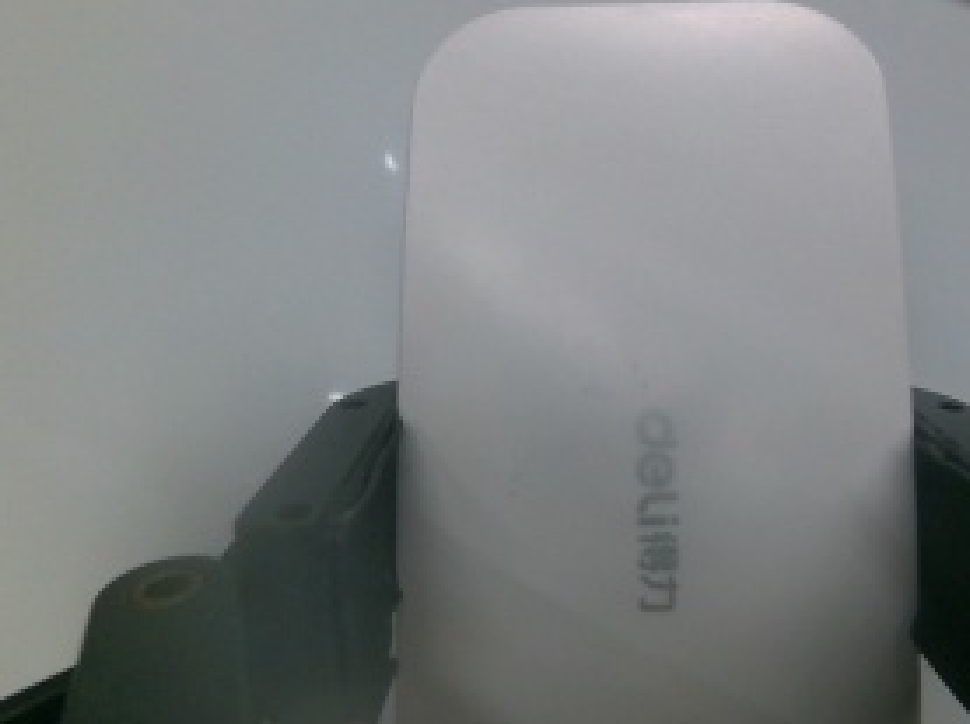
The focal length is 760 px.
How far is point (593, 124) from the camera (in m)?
0.092
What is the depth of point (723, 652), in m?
0.084
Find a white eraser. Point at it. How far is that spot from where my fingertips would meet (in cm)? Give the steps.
Where the fingertips would meet: pixel (633, 431), depth ≈ 11.2 cm
White eraser: pixel (660, 494), depth ≈ 8.5 cm
Forward = object depth − fingertip depth = 8.5 − 11.2 = -2.7 cm
Right of the fingertips ≈ 0.1 cm
Down from the fingertips ≈ 0.6 cm
Straight-line distance = √(forward² + right² + down²) = √((-2.7)² + 0.1² + 0.6²) = 2.8 cm
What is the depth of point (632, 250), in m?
0.089
